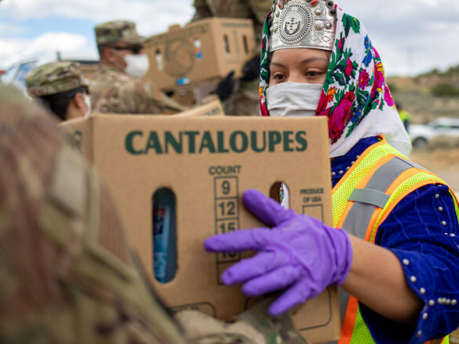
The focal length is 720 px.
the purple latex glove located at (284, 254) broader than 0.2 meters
nope
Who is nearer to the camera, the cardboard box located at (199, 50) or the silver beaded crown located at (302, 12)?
silver beaded crown
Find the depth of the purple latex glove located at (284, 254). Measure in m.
0.87
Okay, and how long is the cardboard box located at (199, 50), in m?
0.45
